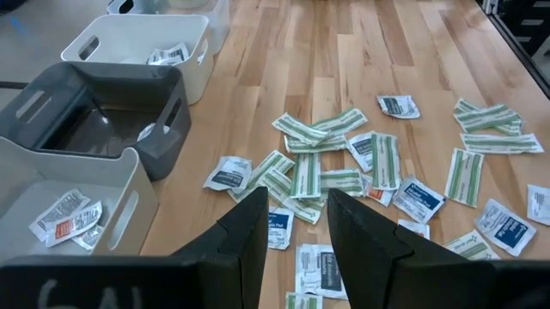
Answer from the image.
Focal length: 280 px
If the green-and-white strip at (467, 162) were picked up and set down at the white bin at (119, 39), it would have traveled across the image to the left.
Considering only the image's vertical axis, the way the green-and-white strip lies from the white bin at (119, 39) is down.
toward the white bin at (119, 39), the camera-relative depth direction for the white packet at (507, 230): farther
For horizontal centring in the image, the white packet has to move to the left.
The answer for where the white packet is vertically in the image relative to the green-and-white strip is down.
